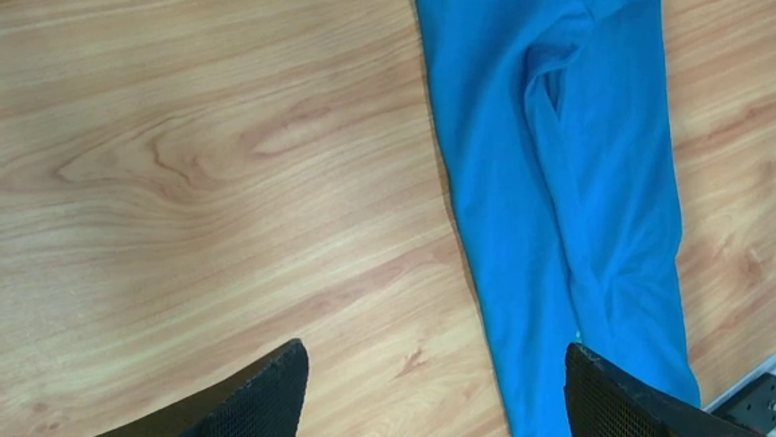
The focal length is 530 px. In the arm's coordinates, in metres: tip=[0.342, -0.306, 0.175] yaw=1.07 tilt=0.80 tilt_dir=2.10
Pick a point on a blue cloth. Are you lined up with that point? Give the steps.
Blue cloth: pixel (543, 47)
Going straight down, the gripper lands at: (298, 267)
Gap right in the image: about 0.149 m
Gap up in the image: about 0.128 m
Image right, in the arm's axes = (cos(yaw), sin(yaw)) = (cos(1.07), sin(1.07)) = (0.480, 0.877)
Image up, in the arm's axes = (-sin(yaw), cos(yaw)) = (-0.877, 0.480)
Move = gap right * image right + gap up * image up = 0.149 * (0.480, 0.877) + 0.128 * (-0.877, 0.480) = (-0.041, 0.192) m
Goal = tip + move = (0.342, -0.306) + (-0.041, 0.192) = (0.301, -0.114) m
Length of the move = sqrt((-0.041)^2 + 0.192^2) = 0.196 m
Lined up (within 0.02 m)? 0.196 >= 0.02, so no
